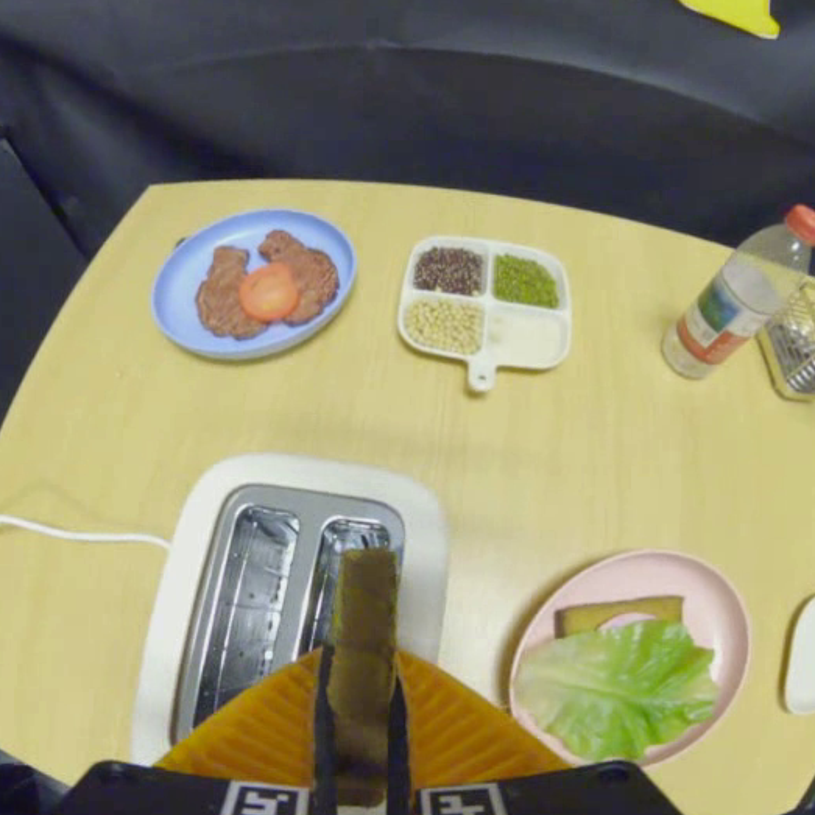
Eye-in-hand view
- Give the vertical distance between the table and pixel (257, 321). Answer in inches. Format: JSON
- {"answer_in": 0.8}
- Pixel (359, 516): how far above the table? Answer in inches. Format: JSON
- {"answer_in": 6.7}
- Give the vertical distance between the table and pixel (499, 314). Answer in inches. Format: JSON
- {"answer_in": 0.7}
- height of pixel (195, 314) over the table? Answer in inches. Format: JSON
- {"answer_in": 0.7}
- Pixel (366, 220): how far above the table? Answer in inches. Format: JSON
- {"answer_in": 0.0}
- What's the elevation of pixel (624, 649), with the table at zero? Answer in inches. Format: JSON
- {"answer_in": 1.2}
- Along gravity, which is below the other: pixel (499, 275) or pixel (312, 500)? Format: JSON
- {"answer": "pixel (499, 275)"}
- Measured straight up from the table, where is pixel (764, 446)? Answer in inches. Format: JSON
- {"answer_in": 0.0}
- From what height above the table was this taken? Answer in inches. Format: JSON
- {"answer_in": 14.7}
